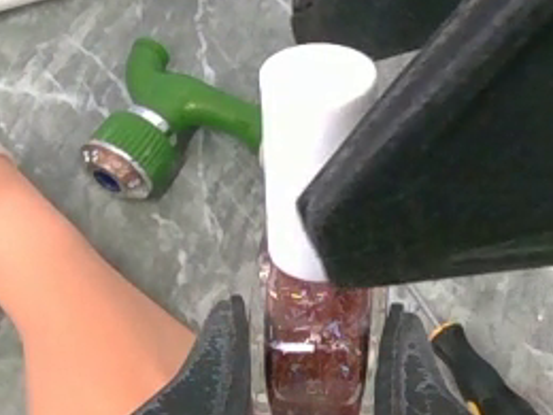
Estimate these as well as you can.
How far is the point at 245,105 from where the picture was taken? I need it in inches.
18.2in.
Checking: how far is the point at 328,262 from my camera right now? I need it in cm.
10.5cm.
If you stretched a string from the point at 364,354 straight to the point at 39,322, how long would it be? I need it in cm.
27.9cm.
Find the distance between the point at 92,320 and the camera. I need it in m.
0.386m.
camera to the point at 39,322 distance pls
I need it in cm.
38.7cm.
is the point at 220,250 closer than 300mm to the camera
Nope.
